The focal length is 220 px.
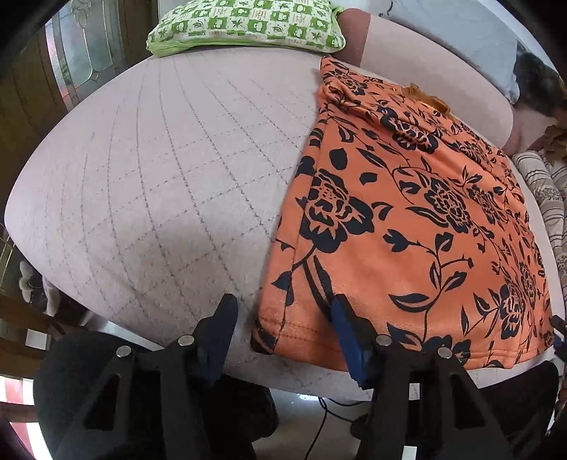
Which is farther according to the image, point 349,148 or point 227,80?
point 227,80

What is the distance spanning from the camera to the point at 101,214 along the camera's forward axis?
125 millimetres

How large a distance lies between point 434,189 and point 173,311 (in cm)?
24.5

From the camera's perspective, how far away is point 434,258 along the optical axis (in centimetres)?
13.8

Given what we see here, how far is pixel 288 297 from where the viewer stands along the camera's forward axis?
111mm

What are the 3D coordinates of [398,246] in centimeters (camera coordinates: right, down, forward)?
(8.2, 0.2, 13.8)

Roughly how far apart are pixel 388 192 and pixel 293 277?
110 millimetres

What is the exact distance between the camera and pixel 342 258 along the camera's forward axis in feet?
0.418

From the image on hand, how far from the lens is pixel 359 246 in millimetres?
133

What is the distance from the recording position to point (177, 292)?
111 millimetres

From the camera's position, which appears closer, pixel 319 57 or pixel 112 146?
pixel 112 146

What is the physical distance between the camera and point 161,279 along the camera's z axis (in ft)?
0.370

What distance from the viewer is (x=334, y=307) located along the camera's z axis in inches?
4.20

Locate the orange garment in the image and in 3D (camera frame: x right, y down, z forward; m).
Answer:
[407,226], at (0.096, -0.012, 0.148)

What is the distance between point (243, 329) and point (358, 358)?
0.063m

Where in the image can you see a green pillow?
(245,25)

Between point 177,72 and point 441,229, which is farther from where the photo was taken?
point 177,72

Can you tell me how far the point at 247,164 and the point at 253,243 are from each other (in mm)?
69

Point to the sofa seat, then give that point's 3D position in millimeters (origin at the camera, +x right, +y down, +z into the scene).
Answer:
[149,184], at (-102, -45, 141)

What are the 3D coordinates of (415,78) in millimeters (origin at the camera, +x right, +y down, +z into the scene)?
(389, -480, 408)
